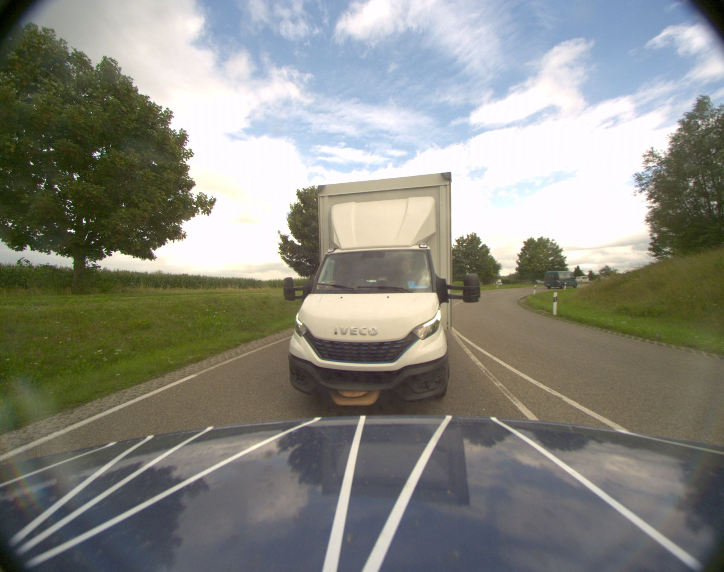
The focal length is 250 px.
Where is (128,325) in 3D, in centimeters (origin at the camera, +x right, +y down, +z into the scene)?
(-625, 97, 677)

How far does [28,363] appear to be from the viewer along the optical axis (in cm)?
474

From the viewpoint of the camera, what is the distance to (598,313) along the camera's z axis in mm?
13354

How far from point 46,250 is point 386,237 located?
1475 centimetres

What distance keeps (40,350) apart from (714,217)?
2944 centimetres

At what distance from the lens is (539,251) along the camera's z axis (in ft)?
183

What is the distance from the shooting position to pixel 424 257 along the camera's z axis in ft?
15.2

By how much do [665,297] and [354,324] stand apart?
16324 millimetres

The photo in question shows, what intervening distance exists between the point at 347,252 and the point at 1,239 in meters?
14.3

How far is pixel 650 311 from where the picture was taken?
35.5ft

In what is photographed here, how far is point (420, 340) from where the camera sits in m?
2.70

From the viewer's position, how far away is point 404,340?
2659 millimetres

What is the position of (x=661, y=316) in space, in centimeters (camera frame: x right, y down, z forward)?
(1219, 114, 1038)

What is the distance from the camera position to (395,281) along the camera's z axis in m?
4.73

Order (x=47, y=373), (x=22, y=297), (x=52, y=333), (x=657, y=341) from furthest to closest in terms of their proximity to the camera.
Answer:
(x=22, y=297)
(x=657, y=341)
(x=52, y=333)
(x=47, y=373)

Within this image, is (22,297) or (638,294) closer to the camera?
(22,297)

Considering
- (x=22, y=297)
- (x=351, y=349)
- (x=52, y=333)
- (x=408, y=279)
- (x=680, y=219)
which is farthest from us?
(x=680, y=219)

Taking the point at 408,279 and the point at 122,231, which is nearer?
the point at 408,279

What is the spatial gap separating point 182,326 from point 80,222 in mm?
7549

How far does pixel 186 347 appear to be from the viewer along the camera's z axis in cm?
699

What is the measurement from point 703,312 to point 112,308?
1976 centimetres

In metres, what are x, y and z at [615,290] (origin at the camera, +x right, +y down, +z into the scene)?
(15.68, 0.08, 15.80)

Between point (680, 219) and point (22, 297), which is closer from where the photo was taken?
point (22, 297)
